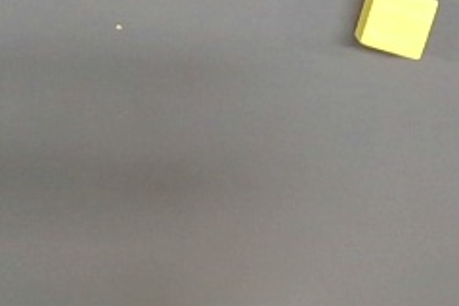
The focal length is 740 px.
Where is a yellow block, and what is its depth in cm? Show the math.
Pixel: (396, 18)
Edge pixels: (361, 10), (429, 30)
Apparent size = √((429 − 361)² + (30 − 10)²) = 71 px
True size ≈ 5.5 cm
Depth = focal length × true size ÷ apparent size = 740 × 5.5 ÷ 71 = 57.3 cm
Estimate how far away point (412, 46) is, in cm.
58.3
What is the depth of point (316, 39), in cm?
63.1
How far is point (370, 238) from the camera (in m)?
0.67
